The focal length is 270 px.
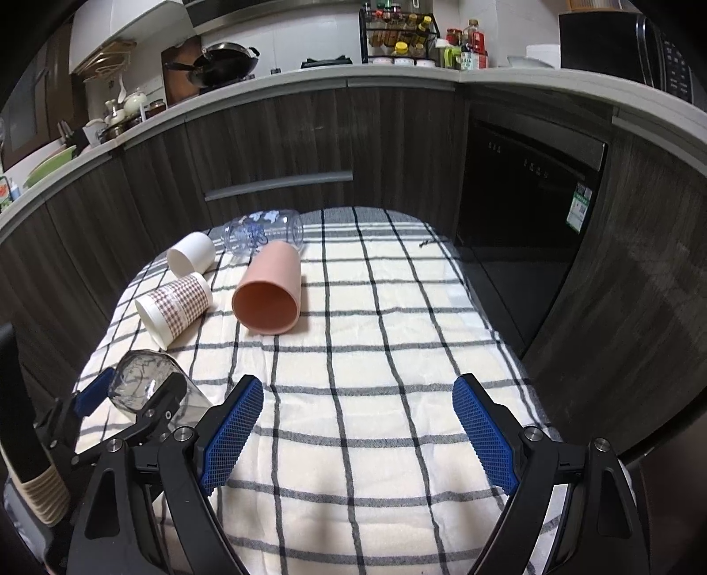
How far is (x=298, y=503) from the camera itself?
16.5 centimetres

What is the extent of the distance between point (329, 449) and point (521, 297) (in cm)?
61.1

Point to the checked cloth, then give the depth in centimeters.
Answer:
(397, 331), 29.2 centimeters

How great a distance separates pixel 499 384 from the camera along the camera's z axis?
0.23 meters

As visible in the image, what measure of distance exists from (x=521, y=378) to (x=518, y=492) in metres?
0.22

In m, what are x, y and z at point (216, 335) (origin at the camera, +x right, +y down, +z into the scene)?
(-0.170, 0.039, 0.299)

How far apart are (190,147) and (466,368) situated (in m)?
1.10

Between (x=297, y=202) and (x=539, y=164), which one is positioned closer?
(x=539, y=164)

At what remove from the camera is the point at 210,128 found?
72.1cm

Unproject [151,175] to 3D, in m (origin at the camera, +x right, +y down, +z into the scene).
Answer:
(-0.849, -0.530, 0.797)

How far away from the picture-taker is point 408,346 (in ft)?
0.91

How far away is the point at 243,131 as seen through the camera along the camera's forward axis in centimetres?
75.2

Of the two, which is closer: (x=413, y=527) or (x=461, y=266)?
(x=413, y=527)

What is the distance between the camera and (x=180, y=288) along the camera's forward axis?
0.28 meters

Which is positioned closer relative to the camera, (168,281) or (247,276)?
(247,276)

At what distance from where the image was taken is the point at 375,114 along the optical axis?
74.2cm

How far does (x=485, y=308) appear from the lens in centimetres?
83.3

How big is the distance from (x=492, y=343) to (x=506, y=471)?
0.23 meters
